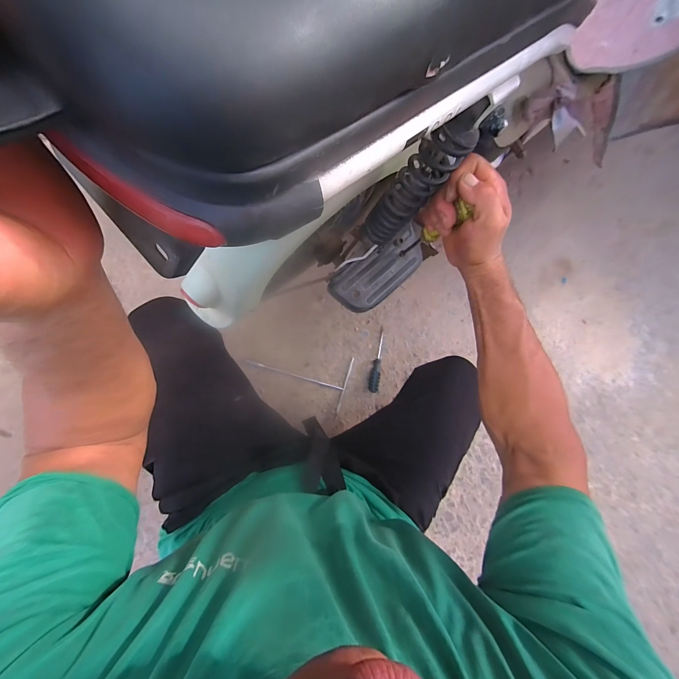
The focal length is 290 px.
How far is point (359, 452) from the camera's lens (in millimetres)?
527

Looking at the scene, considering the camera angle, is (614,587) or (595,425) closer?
(614,587)

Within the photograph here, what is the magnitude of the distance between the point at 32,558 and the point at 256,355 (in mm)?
641

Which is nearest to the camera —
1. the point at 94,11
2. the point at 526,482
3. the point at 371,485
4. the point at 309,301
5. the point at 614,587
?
the point at 94,11

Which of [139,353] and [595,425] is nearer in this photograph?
[139,353]

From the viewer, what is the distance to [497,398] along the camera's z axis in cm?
34.2

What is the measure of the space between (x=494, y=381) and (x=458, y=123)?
0.883 ft

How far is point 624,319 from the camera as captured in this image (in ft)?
3.008

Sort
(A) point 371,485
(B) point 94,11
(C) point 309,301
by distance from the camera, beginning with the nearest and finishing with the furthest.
(B) point 94,11
(A) point 371,485
(C) point 309,301

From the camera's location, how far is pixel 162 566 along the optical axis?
236mm

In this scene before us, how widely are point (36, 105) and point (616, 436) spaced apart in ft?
4.546

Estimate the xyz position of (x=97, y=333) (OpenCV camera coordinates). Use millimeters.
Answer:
(-159, -4, 187)

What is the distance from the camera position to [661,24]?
18.21 inches

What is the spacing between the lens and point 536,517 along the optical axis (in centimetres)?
25.2

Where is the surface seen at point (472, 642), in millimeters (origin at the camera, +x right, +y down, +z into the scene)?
(91, 207, 196)

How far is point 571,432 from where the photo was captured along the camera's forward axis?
1.011 feet

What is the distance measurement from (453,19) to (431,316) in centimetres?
80.7

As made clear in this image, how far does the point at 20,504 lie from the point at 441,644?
1.037ft

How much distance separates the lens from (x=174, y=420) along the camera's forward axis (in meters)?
0.448

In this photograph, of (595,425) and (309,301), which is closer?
(309,301)

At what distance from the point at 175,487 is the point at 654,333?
1.465m

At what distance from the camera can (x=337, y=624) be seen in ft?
0.618

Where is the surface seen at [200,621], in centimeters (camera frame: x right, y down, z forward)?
(-9.2, 18.6, 18.9)
